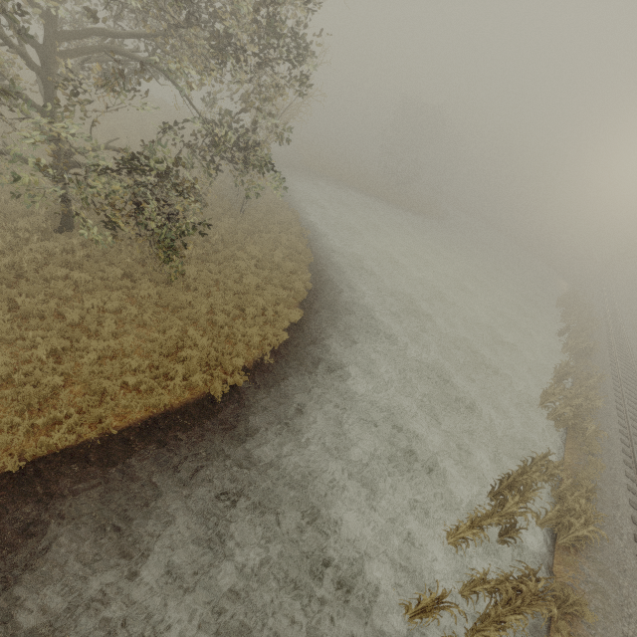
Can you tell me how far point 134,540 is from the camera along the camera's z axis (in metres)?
6.79

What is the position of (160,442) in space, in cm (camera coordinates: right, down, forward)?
(-418, 328, 843)

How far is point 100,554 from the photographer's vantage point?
6418 millimetres

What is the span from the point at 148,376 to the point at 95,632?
5418 mm

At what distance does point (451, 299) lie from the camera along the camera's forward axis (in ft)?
84.0

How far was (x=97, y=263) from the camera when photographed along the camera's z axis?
12414 millimetres

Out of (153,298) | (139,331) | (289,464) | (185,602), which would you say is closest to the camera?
(185,602)

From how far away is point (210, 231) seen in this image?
661 inches

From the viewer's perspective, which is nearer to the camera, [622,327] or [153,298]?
[153,298]

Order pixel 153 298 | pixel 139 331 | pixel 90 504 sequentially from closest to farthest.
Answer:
pixel 90 504 < pixel 139 331 < pixel 153 298

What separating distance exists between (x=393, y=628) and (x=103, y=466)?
7.80 m

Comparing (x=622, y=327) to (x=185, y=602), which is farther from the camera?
(x=622, y=327)

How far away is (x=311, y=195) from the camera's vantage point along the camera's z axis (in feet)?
105

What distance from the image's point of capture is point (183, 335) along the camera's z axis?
36.5 feet

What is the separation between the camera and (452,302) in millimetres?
25188

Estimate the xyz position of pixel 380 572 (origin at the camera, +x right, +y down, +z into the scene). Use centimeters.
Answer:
(161, 657, 823)

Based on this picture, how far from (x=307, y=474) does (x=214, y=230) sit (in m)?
13.8

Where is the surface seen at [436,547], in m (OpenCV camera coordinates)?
(3.46, 6.73, 9.34)

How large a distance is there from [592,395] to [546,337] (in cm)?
1065

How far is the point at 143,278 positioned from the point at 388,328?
482 inches

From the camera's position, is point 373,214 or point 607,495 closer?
point 607,495
